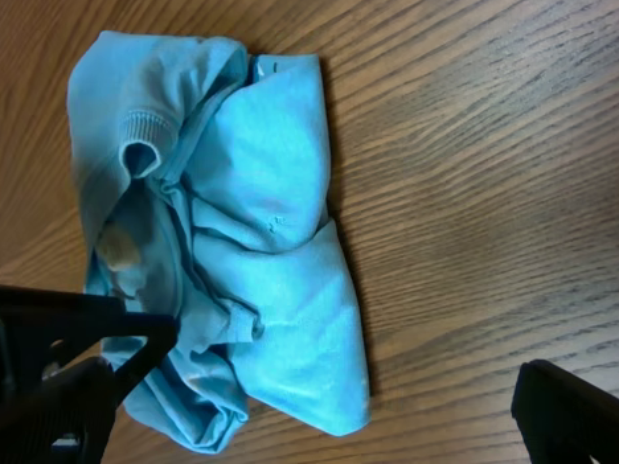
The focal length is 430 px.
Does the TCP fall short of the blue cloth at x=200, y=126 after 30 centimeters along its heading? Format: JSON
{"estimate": false}
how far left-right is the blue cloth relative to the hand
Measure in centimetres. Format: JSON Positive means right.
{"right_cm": -6.0}
